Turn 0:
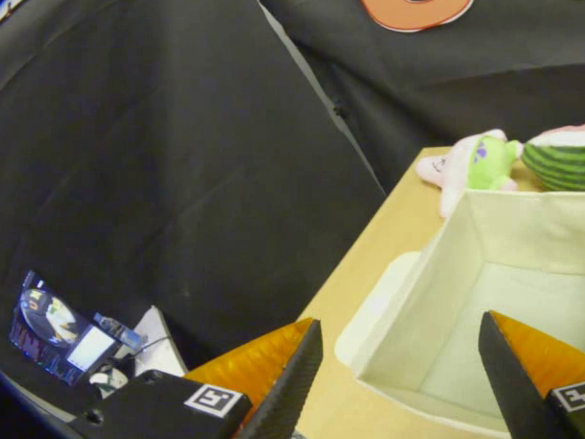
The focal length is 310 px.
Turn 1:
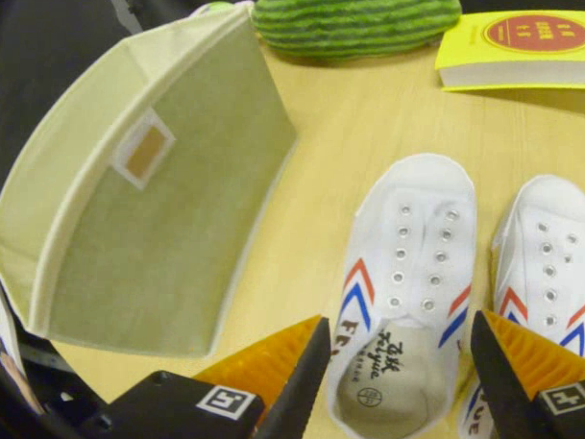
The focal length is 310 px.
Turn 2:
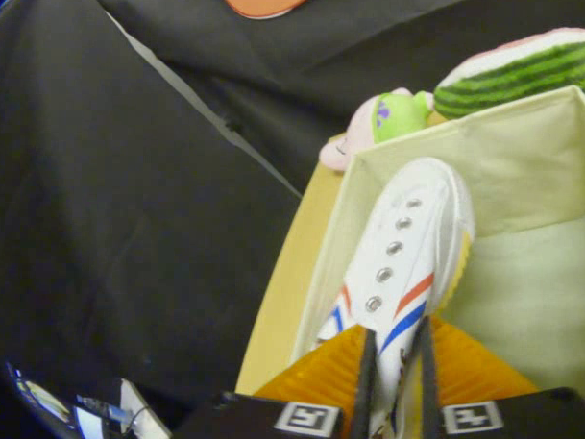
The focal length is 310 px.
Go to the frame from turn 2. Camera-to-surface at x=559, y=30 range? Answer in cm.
About 20.7 cm.
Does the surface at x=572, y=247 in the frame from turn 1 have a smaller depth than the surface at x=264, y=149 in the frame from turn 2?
Yes.
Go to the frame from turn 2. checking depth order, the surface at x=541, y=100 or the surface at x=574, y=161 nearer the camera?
The surface at x=541, y=100.
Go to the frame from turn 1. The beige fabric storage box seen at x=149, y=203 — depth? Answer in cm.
About 18.5 cm.
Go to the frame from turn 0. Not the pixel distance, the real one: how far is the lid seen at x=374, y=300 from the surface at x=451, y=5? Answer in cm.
About 72.9 cm.
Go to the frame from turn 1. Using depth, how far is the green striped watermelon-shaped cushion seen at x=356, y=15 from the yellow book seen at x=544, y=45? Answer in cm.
About 22.4 cm.
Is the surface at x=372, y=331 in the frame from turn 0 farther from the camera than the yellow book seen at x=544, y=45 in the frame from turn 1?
Yes.
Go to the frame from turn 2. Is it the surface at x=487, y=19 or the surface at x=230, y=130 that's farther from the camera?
The surface at x=230, y=130.
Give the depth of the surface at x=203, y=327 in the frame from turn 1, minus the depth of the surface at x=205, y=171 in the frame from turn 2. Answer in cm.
-59.6 cm.
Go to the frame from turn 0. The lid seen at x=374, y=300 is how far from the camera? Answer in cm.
About 53.4 cm.
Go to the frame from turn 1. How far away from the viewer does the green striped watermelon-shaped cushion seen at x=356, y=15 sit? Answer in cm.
About 28.5 cm.
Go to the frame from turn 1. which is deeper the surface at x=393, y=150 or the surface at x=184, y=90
The surface at x=393, y=150.
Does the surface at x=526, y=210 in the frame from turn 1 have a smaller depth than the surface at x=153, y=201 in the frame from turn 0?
Yes.
